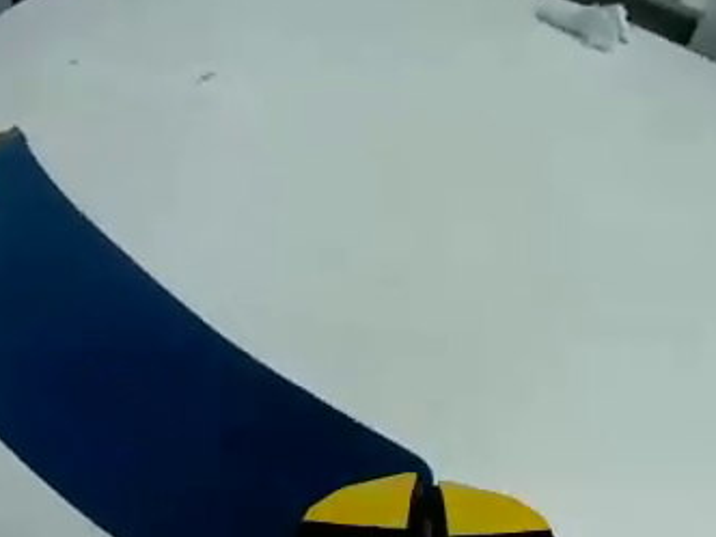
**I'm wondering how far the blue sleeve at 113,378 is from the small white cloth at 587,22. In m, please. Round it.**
About 0.67 m.

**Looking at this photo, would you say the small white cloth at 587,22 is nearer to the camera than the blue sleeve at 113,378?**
Nope

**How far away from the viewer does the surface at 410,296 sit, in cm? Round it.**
The depth is 23 cm.

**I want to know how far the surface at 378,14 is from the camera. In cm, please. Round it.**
About 50 cm from the camera.

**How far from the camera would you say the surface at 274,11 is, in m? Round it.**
Roughly 0.49 m from the viewpoint.

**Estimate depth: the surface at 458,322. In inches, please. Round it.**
Roughly 9 in from the viewpoint.

